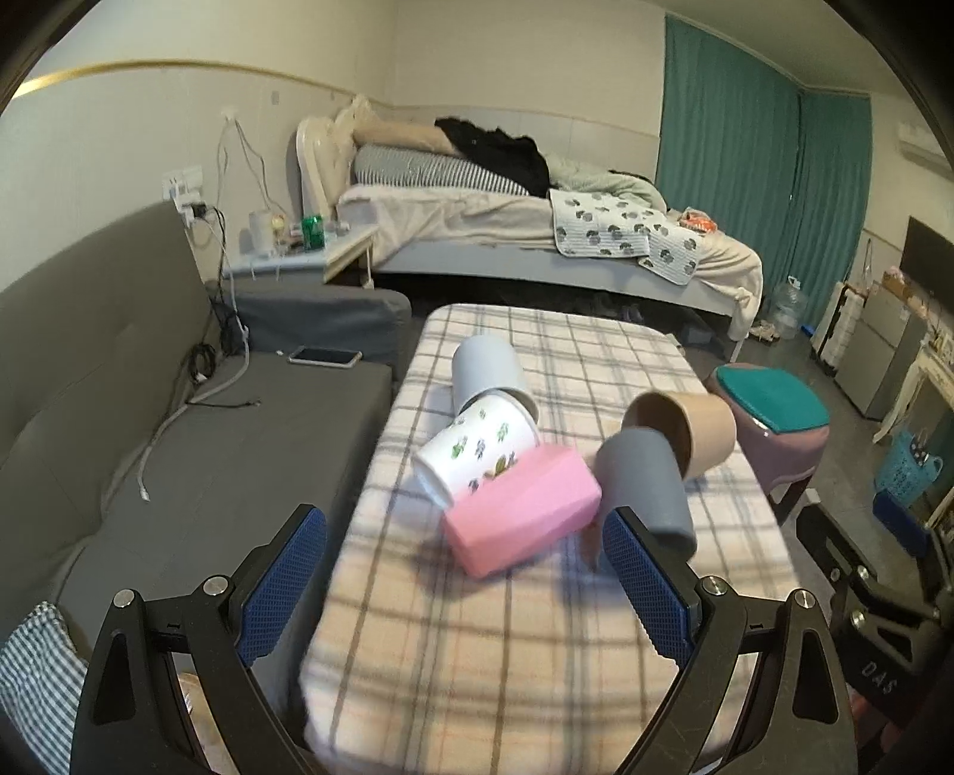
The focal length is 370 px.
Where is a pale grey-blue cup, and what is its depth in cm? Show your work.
Location: (486, 370)
Endpoints: (452, 376), (523, 372)
Size in pixels = √((523 - 452)² + (376 - 372)²) = 71 px
Actual size ≈ 6.4 cm
Depth = focal length × actual size / size in pixels = 370 × 6.4 / 71 = 33.4 cm
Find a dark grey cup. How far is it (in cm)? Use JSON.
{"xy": [647, 486], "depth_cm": 21.5}
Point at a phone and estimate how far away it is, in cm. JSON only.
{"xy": [325, 356], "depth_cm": 79.5}
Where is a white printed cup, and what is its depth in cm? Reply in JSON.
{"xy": [477, 448], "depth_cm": 25.4}
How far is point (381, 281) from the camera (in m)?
1.661
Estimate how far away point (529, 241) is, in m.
1.325
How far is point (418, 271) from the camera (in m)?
1.432
